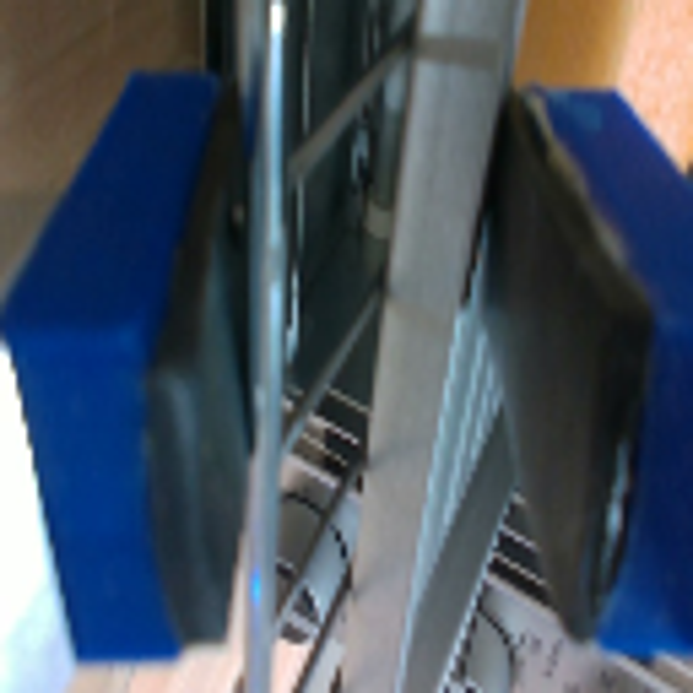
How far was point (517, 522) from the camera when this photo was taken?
0.242m

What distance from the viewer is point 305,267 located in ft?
0.979

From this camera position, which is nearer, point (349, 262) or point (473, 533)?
point (473, 533)

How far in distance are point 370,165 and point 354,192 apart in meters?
0.017

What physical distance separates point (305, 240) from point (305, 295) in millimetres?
19

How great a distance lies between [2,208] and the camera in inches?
5.41

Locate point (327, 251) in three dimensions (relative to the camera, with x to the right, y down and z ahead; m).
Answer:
(-0.009, -0.033, 0.316)

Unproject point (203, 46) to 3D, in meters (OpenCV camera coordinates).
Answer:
(-0.038, -0.059, 0.178)

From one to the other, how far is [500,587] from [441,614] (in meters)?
0.046

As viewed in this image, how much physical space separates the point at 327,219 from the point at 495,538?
0.467 ft

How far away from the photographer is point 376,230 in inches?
12.57

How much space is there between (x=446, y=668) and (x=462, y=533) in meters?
0.034

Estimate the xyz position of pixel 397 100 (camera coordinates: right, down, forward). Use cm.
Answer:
(2.1, -7.8, 28.4)

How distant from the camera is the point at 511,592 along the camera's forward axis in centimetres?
23.6

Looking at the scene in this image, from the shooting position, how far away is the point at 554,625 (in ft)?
0.768

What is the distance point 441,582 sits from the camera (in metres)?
0.205

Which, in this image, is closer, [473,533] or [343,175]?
[473,533]

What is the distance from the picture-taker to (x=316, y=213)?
300 millimetres

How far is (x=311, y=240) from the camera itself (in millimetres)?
300

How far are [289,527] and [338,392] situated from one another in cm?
4.6
